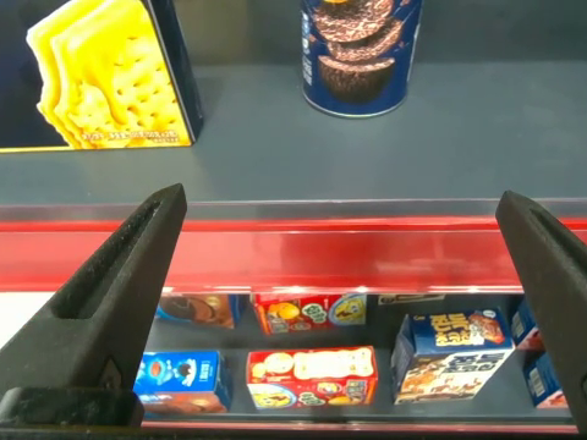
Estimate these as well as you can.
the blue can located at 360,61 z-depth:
7.8 inches
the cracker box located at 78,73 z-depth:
7.4 inches
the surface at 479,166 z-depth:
7.8 inches
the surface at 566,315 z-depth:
3.4 inches
